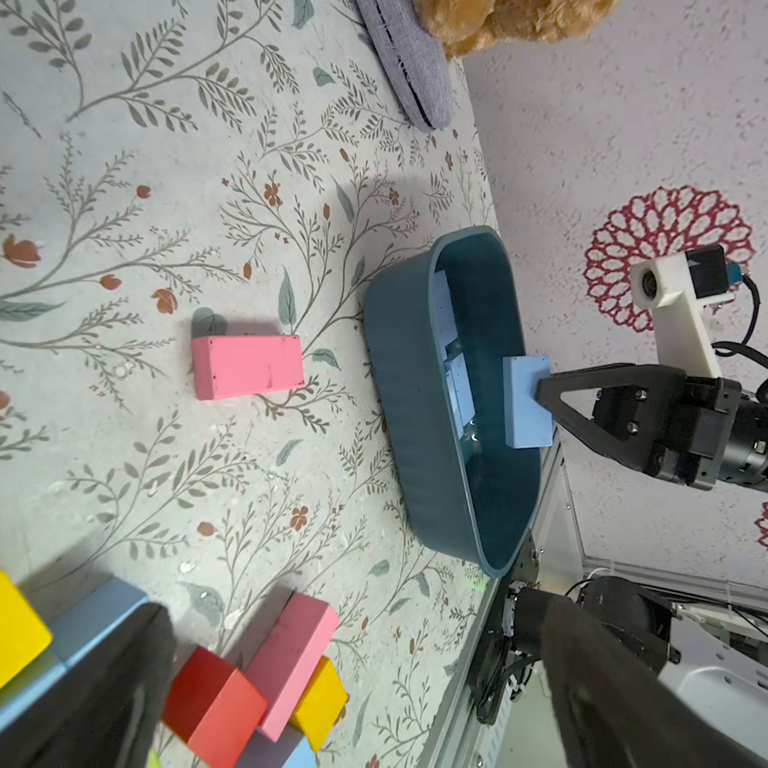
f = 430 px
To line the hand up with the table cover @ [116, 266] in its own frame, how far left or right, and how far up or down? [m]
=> It's 0.109 m to the left and 0.045 m up in the gripper's frame.
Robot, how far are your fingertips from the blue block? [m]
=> 0.242 m, roughly.
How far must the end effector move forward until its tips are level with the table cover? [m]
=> 0.127 m forward.
